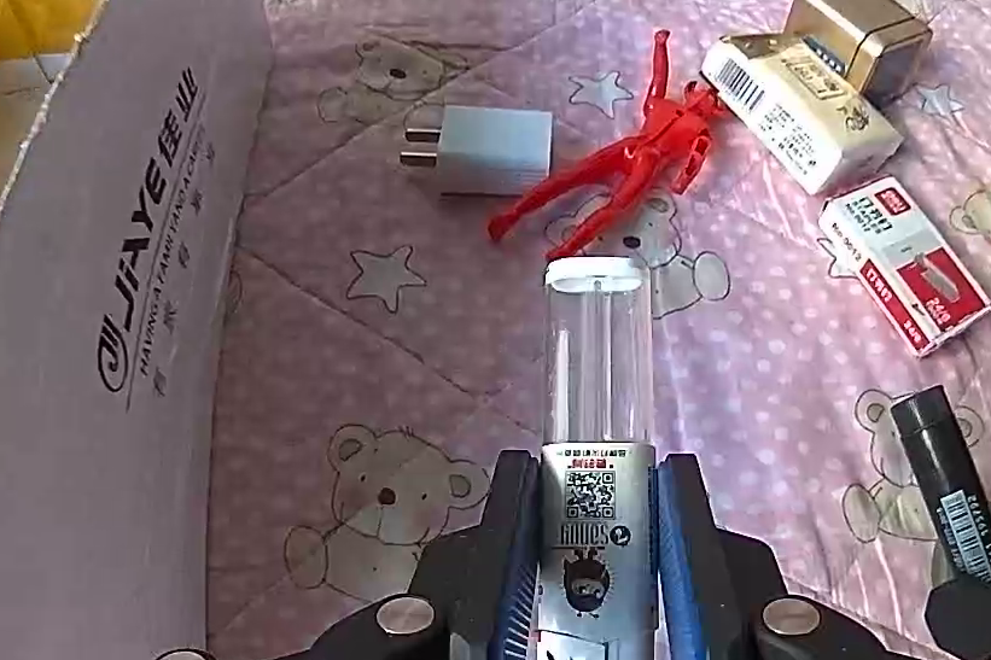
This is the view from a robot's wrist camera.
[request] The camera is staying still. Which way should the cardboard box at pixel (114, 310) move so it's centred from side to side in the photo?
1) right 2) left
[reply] 1
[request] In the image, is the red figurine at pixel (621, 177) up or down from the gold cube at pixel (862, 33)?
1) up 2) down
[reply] 2
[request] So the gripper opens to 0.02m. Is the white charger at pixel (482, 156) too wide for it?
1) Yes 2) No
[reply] 1
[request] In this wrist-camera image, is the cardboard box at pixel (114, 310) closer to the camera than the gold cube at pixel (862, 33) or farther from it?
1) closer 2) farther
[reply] 1
